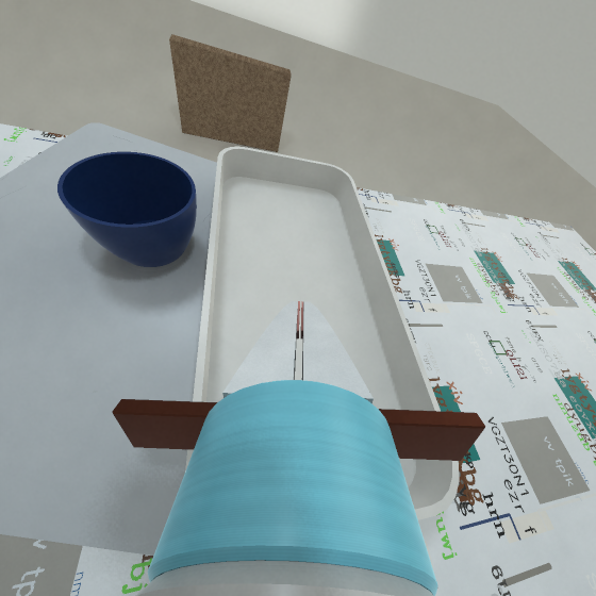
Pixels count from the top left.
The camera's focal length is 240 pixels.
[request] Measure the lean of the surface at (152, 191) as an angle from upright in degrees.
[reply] Around 13°
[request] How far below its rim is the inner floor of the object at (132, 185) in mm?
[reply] Around 63 mm
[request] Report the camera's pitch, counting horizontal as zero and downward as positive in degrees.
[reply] Around 55°
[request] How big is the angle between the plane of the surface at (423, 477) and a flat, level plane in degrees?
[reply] Around 90°
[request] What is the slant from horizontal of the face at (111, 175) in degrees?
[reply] Around 84°
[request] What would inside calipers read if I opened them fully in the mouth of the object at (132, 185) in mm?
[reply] Around 89 mm
